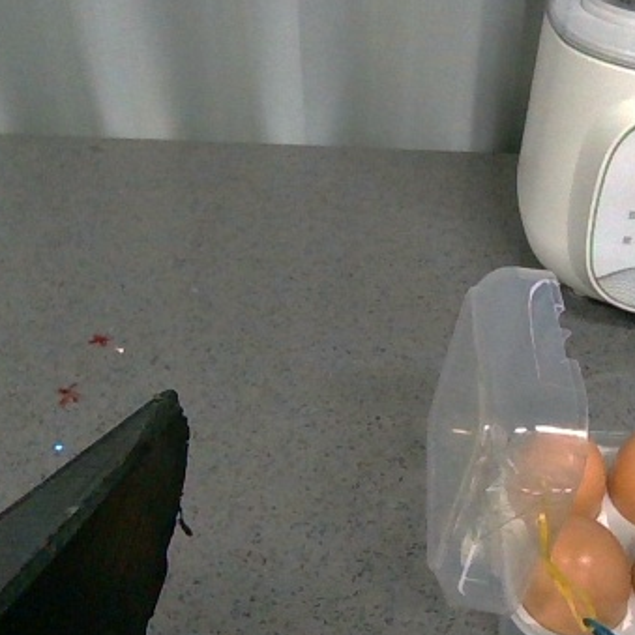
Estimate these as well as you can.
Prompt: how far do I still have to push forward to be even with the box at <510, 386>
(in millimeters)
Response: 105

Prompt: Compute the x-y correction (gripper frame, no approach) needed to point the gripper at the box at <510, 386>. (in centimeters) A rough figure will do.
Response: right by 2 / down by 8

